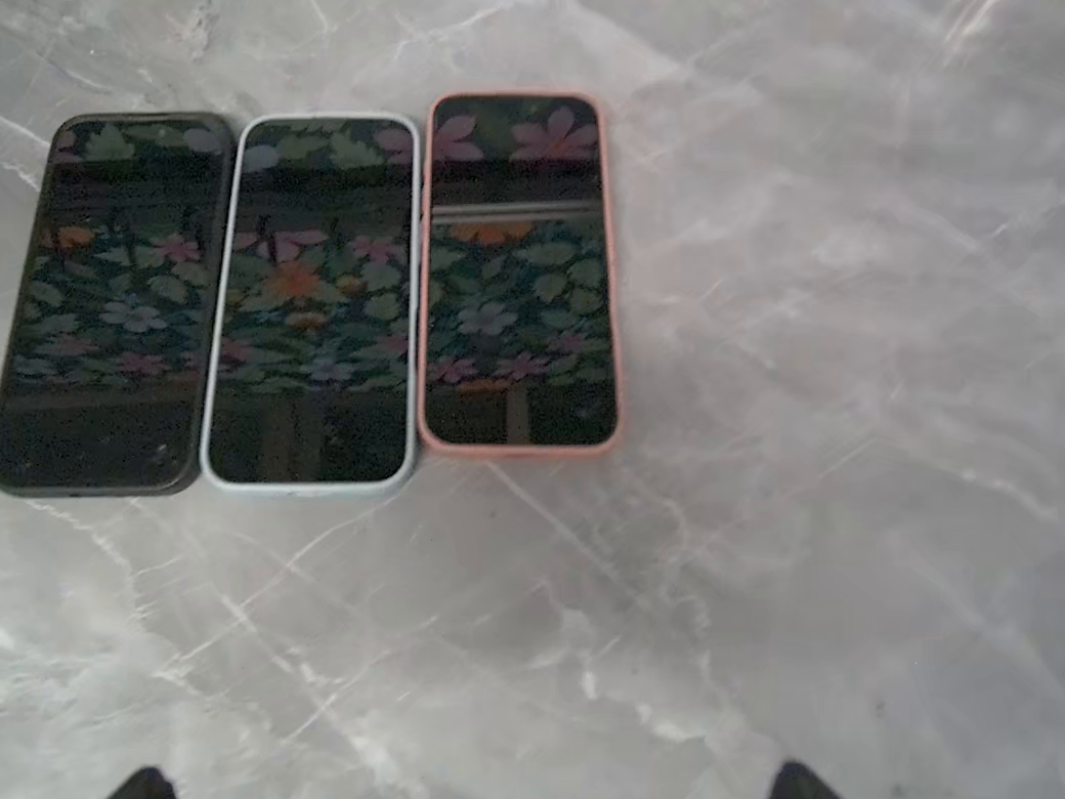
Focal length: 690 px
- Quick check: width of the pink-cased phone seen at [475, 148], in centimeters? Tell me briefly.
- Best guess: 7.3 cm.
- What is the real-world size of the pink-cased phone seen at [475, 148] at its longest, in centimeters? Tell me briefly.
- About 14.9 cm.
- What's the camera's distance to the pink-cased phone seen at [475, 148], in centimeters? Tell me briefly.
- Roughly 28.2 cm.
